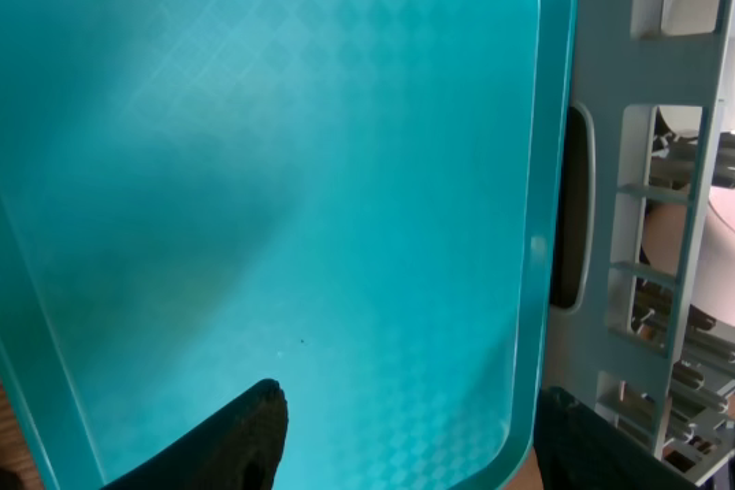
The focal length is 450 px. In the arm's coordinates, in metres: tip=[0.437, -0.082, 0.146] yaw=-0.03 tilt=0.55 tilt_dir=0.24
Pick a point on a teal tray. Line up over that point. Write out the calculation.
Teal tray: pixel (266, 181)
Where the gripper would land: (253, 230)
Error right in the image ≈ 0.008 m
Error up in the image ≈ 0.024 m
Image right, in the arm's axes = (cos(yaw), sin(yaw)) = (cos(-0.03), sin(-0.03)) = (1.000, -0.030)
Image up, in the arm's axes = (-sin(yaw), cos(yaw)) = (0.030, 1.000)
Move = error right * image right + error up * image up = 0.008 * (1.000, -0.030) + 0.024 * (0.030, 1.000) = (0.009, 0.024) m
New position = tip + move = (0.437, -0.082) + (0.009, 0.024) = (0.446, -0.058) m
Length of the move = sqrt(0.009^2 + 0.024^2) = 0.026 m
Lined up already (within 0.02 m)? 0.026 >= 0.02, so no
